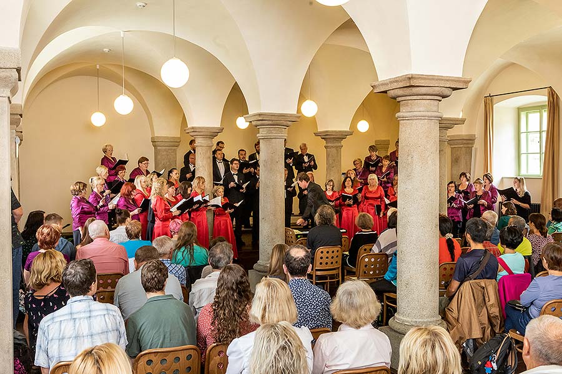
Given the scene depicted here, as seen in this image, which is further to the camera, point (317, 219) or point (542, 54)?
point (542, 54)

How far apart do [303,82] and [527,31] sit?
19.0ft

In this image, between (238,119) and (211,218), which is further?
(238,119)

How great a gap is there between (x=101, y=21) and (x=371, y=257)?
5.06m

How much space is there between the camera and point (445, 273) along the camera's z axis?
16.8 ft

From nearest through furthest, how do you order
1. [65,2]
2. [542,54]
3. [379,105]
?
1. [65,2]
2. [542,54]
3. [379,105]

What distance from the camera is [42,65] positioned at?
29.3 feet

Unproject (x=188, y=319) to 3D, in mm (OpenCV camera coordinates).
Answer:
(-544, 779, 3107)

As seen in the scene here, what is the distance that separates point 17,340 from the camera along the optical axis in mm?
3477

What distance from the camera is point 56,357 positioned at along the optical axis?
2797 mm

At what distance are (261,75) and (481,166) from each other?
8641 mm

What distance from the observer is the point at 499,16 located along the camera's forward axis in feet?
24.3

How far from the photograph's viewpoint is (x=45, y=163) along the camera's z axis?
12203 millimetres

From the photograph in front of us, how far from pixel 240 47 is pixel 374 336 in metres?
5.29

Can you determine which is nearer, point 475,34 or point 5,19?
point 5,19

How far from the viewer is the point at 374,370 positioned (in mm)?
2527

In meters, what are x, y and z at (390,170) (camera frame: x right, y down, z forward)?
(2.28, -0.34, 11.02)

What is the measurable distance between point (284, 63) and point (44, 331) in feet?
17.3

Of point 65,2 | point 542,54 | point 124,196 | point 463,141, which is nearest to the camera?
point 65,2

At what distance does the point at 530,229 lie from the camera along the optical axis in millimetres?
5949

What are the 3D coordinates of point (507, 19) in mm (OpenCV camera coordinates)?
(3195, -2375, 7473)

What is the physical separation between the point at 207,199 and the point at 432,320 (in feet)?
14.1

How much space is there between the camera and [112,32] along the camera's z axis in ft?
28.0
